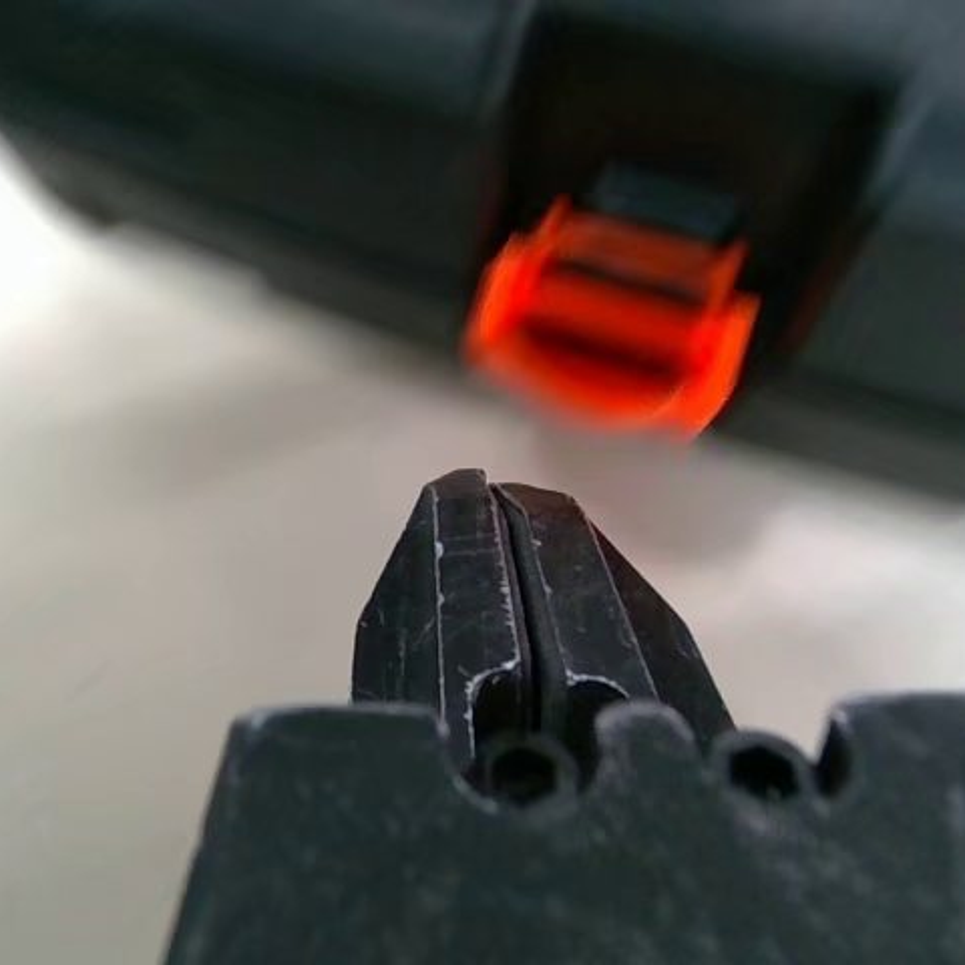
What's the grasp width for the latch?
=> approximately 1.2 inches
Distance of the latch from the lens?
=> approximately 3.4 inches
